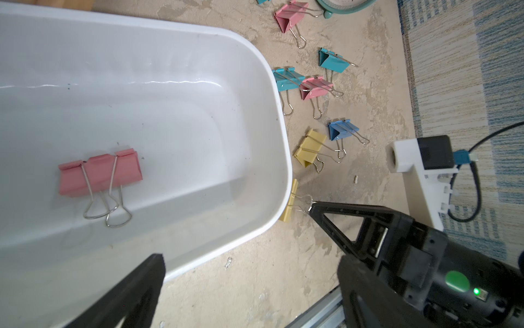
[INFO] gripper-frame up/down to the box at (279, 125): up 36 mm
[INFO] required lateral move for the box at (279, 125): right
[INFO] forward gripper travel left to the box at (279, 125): 109 mm
